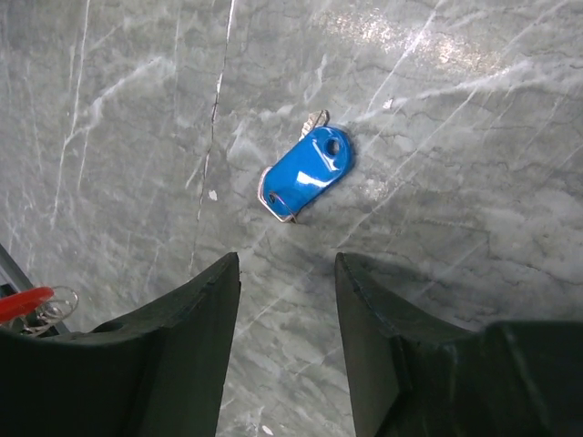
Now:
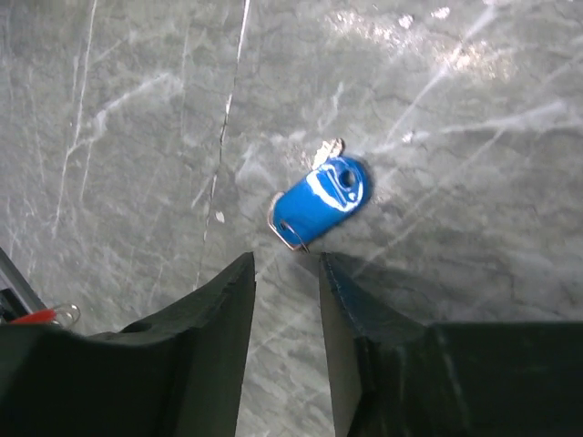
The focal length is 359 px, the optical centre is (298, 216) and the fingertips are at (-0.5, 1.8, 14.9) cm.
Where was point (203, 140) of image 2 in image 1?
[196, 120]
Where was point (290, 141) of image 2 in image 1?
[278, 115]
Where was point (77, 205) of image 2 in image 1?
[75, 194]
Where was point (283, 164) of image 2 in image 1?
[272, 138]
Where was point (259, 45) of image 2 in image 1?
[247, 23]
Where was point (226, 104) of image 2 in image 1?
[217, 83]
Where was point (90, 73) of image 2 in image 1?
[86, 61]
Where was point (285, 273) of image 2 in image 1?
[276, 246]
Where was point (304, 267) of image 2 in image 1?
[294, 239]
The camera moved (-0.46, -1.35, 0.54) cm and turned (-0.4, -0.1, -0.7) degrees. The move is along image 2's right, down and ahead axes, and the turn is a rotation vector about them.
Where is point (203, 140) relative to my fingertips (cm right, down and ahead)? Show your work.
Match in image 1: (196, 120)
Lens distortion: small
Without the rotation = (196, 120) rotated by (0.4, 0.1, 0.7) degrees = (198, 116)
Disparity in y = 116 − 140 = -24 px
Pixels from centre = 116 − 216 = -100 px
Depth = (focal length × move down − pixels from centre × move ahead) / disparity = (359 × (-1.35) − (-100) × 0.54) / (-24) = (-484.65 − (-54)) / (-24) = -430.65 / (-24) = 17.9 cm
Right of the camera = (x − centre x) × depth / focal length = (203 − 298) × 17.9 / 359 = -4.7 cm
Down from the camera = (y − centre y) × depth / focal length = (140 − 216) × 17.9 / 359 = -3.8 cm
Offset = (right, down, depth) − fingertips = (-4.7, -3.8, 17.9) − (-0.5, 1.8, 14.9) = (-4.2, -5.6, 3.0) cm
Is that point where the fingertips would close? no
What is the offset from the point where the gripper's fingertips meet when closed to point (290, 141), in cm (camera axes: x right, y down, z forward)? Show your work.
Match in image 1: (278, 115)
Lens distortion: small
Without the rotation = (278, 115) rotated by (0.4, 0.1, 0.7) degrees = (280, 112)
Disparity in y = 112 − 141 = -29 px
Pixels from centre = 112 − 216 = -104 px
Depth = (focal length × move down − pixels from centre × move ahead) / disparity = (359 × (-1.35) − (-104) × 0.54) / (-29) = (-484.65 − (-56.16)) / (-29) = -428.49 / (-29) = 14.8 cm
Right of the camera = (x − centre x) × depth / focal length = (290 − 298) × 14.8 / 359 = -0.3 cm
Down from the camera = (y − centre y) × depth / focal length = (141 − 216) × 14.8 / 359 = -3.1 cm
Offset = (right, down, depth) − fingertips = (-0.3, -3.1, 14.8) − (-0.5, 1.8, 14.9) = (0.2, -4.9, -0.1) cm
Is that point where the fingertips would close? no
